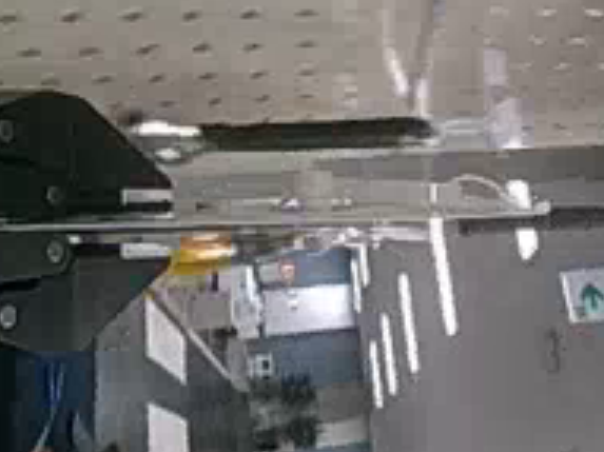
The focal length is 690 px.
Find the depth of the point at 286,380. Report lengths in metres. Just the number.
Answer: 7.66
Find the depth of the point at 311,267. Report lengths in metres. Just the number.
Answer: 7.91
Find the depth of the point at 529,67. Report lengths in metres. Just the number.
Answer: 0.43
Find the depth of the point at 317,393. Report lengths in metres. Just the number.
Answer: 7.60
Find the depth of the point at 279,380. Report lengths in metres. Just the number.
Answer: 7.67
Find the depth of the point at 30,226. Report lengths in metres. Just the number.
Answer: 0.12
